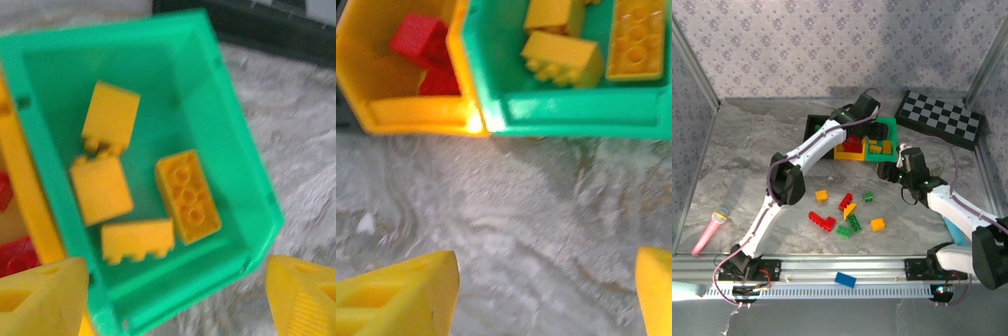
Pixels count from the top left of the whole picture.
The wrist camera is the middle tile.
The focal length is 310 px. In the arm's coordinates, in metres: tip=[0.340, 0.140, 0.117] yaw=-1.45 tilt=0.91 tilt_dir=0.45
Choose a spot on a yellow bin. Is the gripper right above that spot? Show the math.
Yellow bin: at (408, 112)
Where the gripper would land: (613, 269)
Error right in the picture ≈ -0.130 m
Error up in the picture ≈ 0.110 m
Picture right, in the arm's axes = (cos(yaw), sin(yaw)) = (cos(-1.45), sin(-1.45)) = (0.121, -0.993)
Picture up, in the arm's axes = (-sin(yaw), cos(yaw)) = (0.993, 0.121)
Move = error right × picture right + error up × picture up = -0.130 × (0.121, -0.993) + 0.110 × (0.993, 0.121) = (0.093, 0.142) m
New position = tip + move = (0.340, 0.140) + (0.093, 0.142) = (0.433, 0.282) m
Distance to move = √(0.093² + 0.142²) = 0.170 m
Lined up (within 0.02 m)? 0.170 ≥ 0.02, so no
